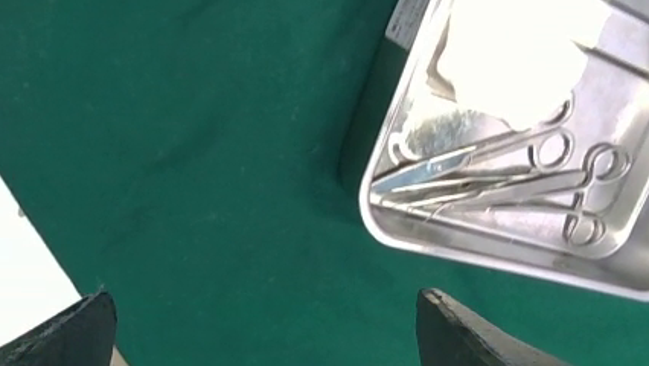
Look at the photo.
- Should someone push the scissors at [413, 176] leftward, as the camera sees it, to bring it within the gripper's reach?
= yes
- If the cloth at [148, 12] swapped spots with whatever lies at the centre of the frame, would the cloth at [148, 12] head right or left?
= right
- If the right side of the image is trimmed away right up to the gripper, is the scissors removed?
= yes
